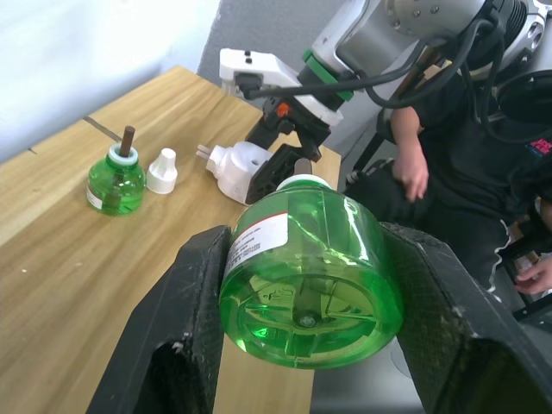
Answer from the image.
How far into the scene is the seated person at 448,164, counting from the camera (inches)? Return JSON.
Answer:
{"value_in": 38.9}
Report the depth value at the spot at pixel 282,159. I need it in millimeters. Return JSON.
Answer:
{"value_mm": 288}
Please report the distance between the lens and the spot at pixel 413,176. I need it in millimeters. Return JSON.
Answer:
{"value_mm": 988}
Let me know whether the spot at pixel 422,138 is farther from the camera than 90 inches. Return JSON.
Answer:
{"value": false}
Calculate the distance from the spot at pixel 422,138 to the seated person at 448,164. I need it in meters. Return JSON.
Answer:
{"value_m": 0.108}
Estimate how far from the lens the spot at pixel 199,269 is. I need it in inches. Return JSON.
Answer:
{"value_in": 2.8}
